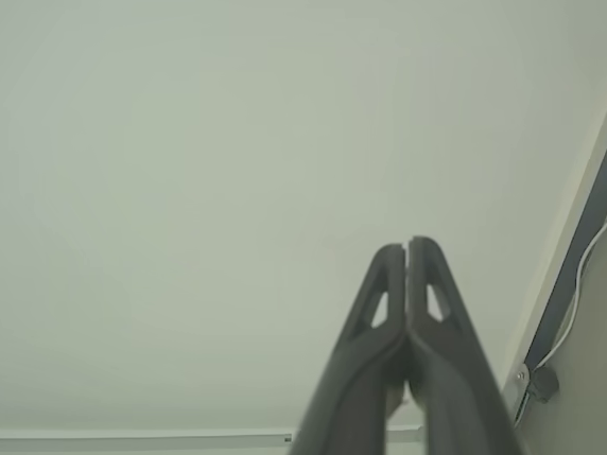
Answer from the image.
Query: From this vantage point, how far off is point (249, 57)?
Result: Its depth is about 69.5 centimeters.
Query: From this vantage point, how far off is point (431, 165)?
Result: Its depth is about 78.5 centimeters.
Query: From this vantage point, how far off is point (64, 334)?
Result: Its depth is about 95.2 centimeters.
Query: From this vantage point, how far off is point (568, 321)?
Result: Its depth is about 94.0 centimeters.
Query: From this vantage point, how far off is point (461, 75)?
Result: Its depth is about 70.7 centimeters.
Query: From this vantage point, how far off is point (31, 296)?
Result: Its depth is about 90.6 centimeters.
